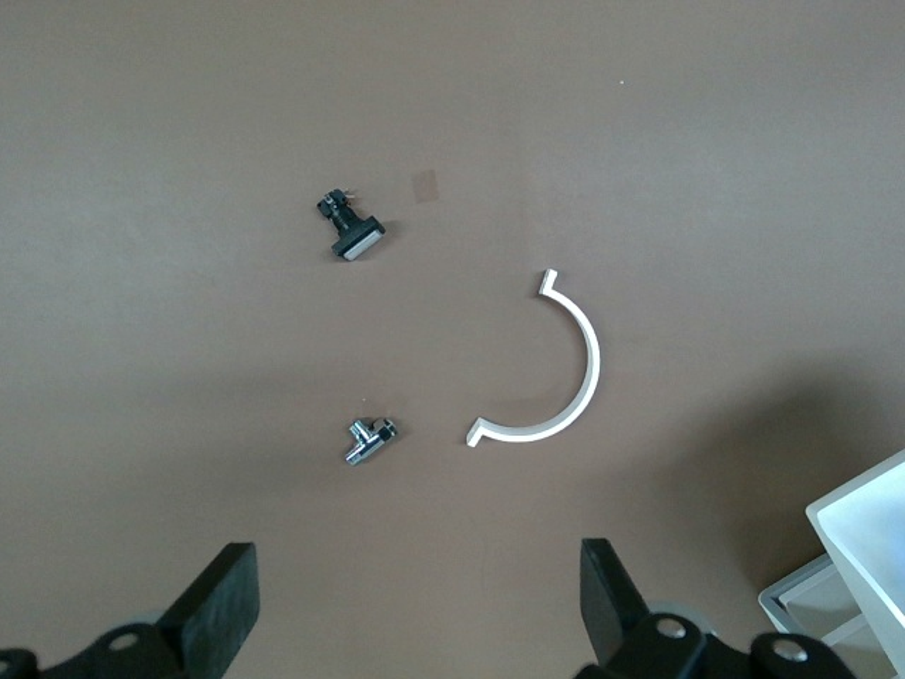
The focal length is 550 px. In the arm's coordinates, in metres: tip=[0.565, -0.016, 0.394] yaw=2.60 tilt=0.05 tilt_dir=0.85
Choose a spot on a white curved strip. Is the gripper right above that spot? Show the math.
White curved strip: at (482, 427)
Where the gripper would land: (450, 352)
Error right in the image ≈ 0.031 m
Error up in the image ≈ -0.076 m
Image right, in the arm's axes = (cos(yaw), sin(yaw)) = (cos(2.60), sin(2.60)) = (-0.857, 0.516)
Image up, in the arm's axes = (-sin(yaw), cos(yaw)) = (-0.516, -0.857)
Move = error right * image right + error up * image up = 0.031 * (-0.857, 0.516) + (-0.076) * (-0.516, -0.857) = (0.013, 0.081) m
Target = tip + move = (0.565, -0.016) + (0.013, 0.081) = (0.578, 0.065) m
Distance to move = sqrt(0.013^2 + 0.081^2) = 0.082 m
Lined up (within 0.02 m)? 0.082 >= 0.02, so no
